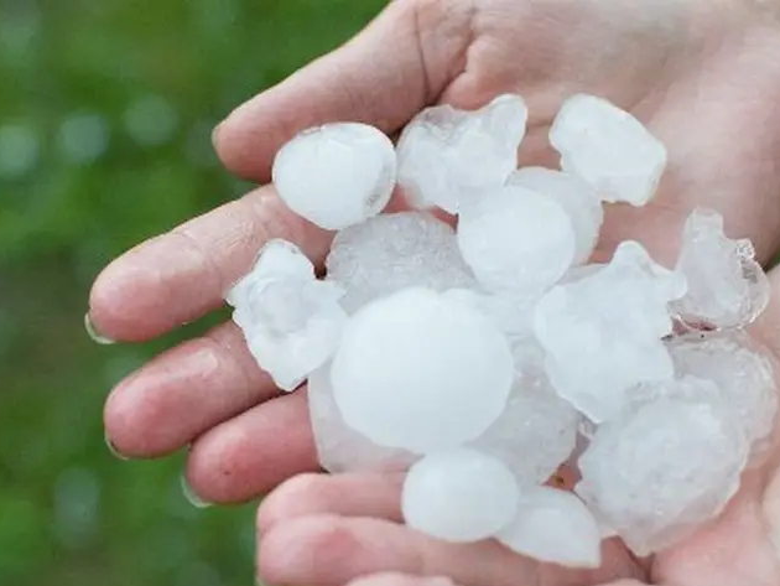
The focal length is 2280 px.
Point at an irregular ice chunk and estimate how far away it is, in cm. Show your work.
Location: (421, 372)
Edge pixels: (332, 372), (513, 371)
Size in pixels = sqrt((513 - 332)^2 + (372 - 371)^2) = 181 px
Physical size: about 3.4 cm
Depth = focal length * physical size / size in pixels = 2280 * 3.4 / 181 = 42.8 cm
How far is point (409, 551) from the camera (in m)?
0.400
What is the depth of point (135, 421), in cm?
44.1
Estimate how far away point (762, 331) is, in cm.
46.5
